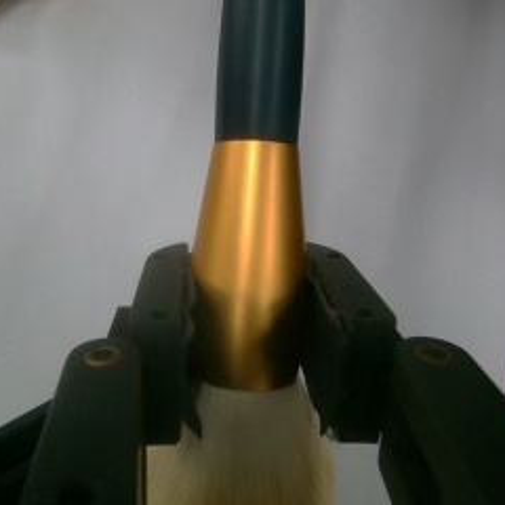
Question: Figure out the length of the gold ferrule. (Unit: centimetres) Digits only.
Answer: 4.1

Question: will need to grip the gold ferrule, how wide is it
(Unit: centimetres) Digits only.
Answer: 1.9

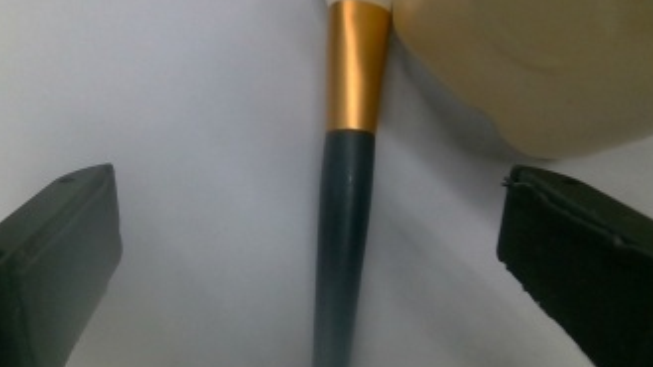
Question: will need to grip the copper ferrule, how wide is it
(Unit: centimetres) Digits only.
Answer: 1.8

